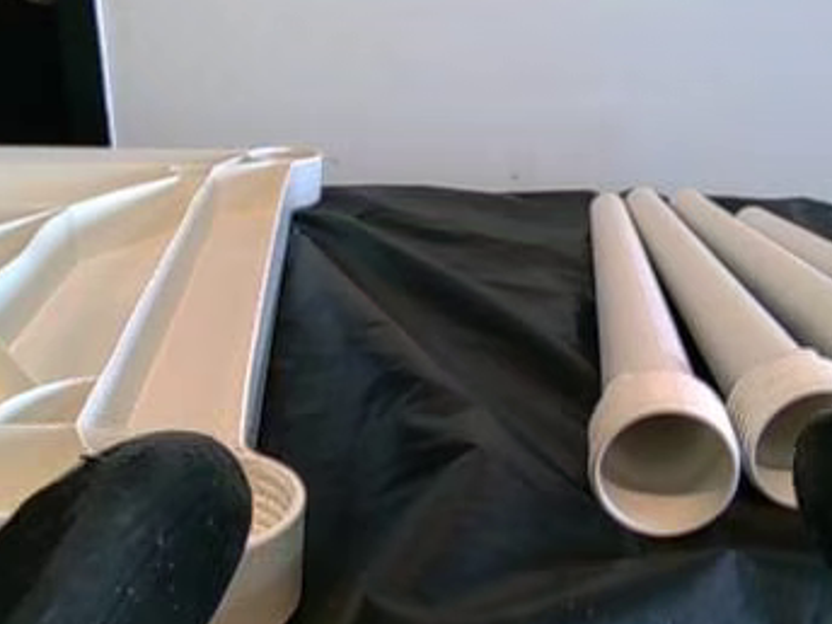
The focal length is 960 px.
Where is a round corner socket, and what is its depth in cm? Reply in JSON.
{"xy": [683, 436], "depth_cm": 33.9}
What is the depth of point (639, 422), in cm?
34.3
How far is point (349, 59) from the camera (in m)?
0.807
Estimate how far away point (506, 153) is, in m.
0.827
